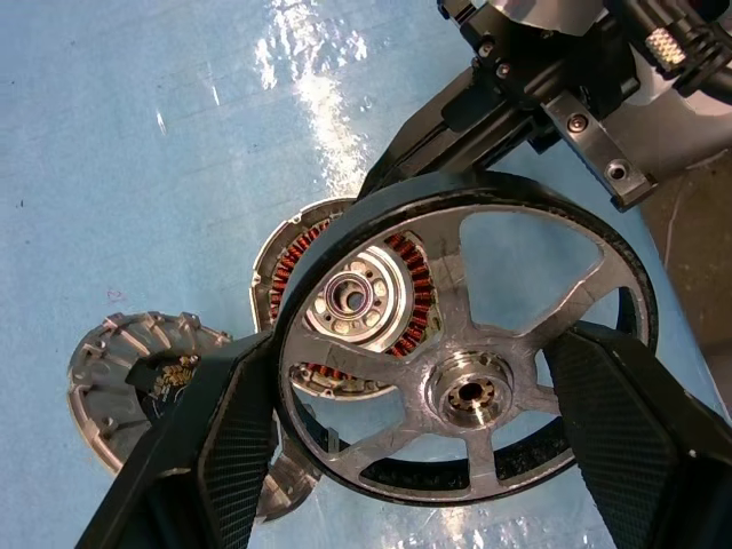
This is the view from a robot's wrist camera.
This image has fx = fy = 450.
How far off is the spoked rotor at [469, 395] from whoever took this picture? Reply in plain English.
=> The spoked rotor at [469, 395] appears at a camera distance of 0.10 meters.
The spot at [135, 65] and the spot at [652, 526]: which is further from the camera? Reply in plain English.
=> Ranking the spot at [135, 65] and the spot at [652, 526] by depth, the farther comes out as the spot at [135, 65].
I'm trying to tell which is farther from the camera, the spot at [112, 261] or the spot at [641, 313]. Reply in plain English.
=> Comparing the spot at [112, 261] with the spot at [641, 313], the object at greater depth is the spot at [112, 261].
distance the spot at [641, 313] and the spoked rotor at [469, 395]
Reply in plain English.
=> Between the spot at [641, 313] and the spoked rotor at [469, 395], the distance is 0.04 meters.
Could you work out the distance between the spot at [135, 65] and the spot at [112, 261]? Reply in plain English.
=> Measured point to point, the spot at [135, 65] and the spot at [112, 261] are 0.12 meters apart.
